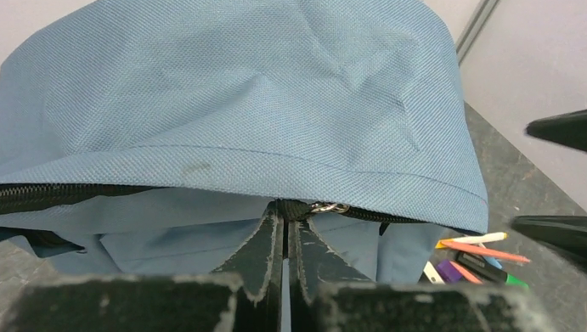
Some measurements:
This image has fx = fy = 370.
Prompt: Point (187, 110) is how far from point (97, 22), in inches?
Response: approximately 2.2 in

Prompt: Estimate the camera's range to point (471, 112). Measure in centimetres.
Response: approximately 86.7 cm

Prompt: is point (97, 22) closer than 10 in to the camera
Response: yep

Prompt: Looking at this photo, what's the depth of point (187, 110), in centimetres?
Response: approximately 14.3 cm

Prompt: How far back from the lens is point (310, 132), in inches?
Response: approximately 5.6 in

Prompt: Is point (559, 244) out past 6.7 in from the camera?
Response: yep

